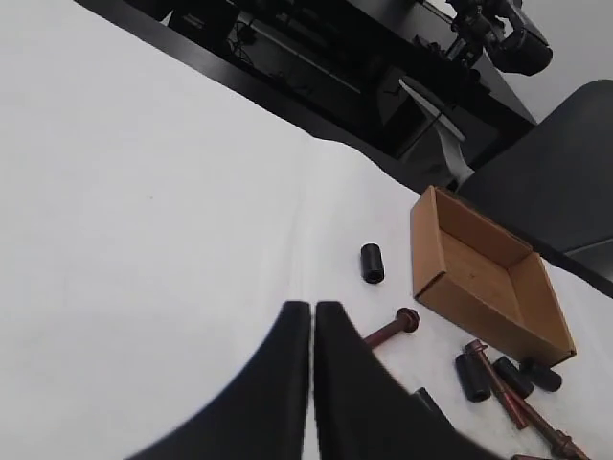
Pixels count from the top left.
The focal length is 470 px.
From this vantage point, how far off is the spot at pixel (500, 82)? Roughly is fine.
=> roughly 1585 millimeters
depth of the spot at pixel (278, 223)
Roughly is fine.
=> roughly 390 millimeters
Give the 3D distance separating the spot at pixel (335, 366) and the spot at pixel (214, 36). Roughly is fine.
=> roughly 1610 millimeters
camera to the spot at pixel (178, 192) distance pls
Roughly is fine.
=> roughly 353 millimeters
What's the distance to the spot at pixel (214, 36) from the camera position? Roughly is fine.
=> roughly 1550 millimeters
